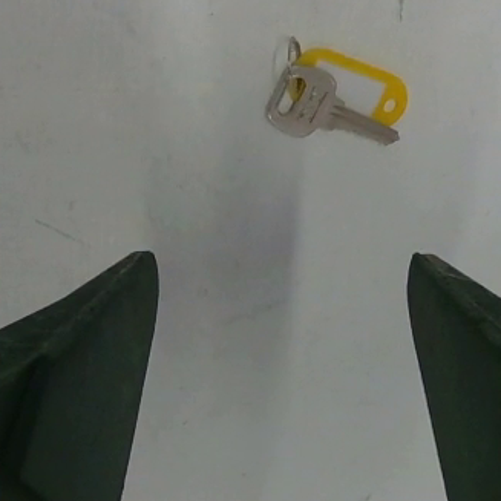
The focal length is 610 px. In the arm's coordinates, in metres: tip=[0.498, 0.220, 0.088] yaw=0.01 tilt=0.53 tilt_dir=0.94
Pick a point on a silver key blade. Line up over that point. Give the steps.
Silver key blade: pixel (348, 120)
Going straight down, the gripper lands at: (212, 155)
Error right in the picture ≈ 0.051 m
Error up in the picture ≈ 0.008 m
Picture right, in the arm's axes = (cos(yaw), sin(yaw)) = (cos(0.01), sin(0.01)) = (1.000, 0.010)
Picture up, in the arm's axes = (-sin(yaw), cos(yaw)) = (-0.010, 1.000)
Move = error right · picture right + error up · picture up = 0.051 · (1.000, 0.010) + 0.008 · (-0.010, 1.000) = (0.051, 0.009) m
Goal = tip + move = (0.498, 0.220) + (0.051, 0.009) = (0.549, 0.229) m
Distance to move = √(0.051² + 0.009²) = 0.052 m
Lined up before the move (within 0.02 m)? 0.052 ≥ 0.02, so no
